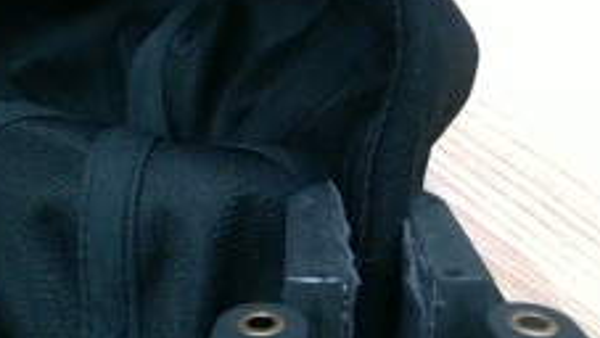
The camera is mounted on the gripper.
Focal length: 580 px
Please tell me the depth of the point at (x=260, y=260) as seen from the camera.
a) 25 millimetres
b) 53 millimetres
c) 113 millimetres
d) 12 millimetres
c
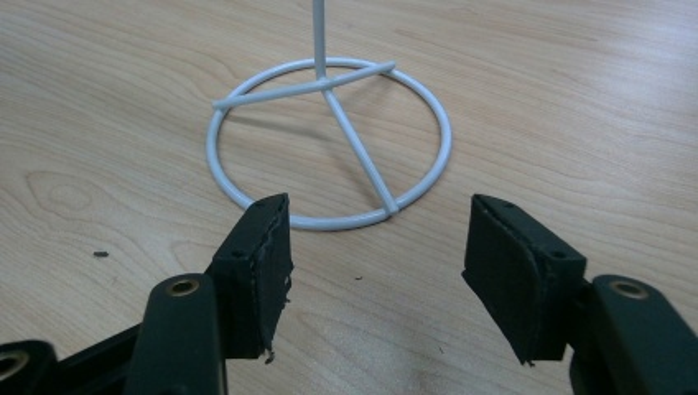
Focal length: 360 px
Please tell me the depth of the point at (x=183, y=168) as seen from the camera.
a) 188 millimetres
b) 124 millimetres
a
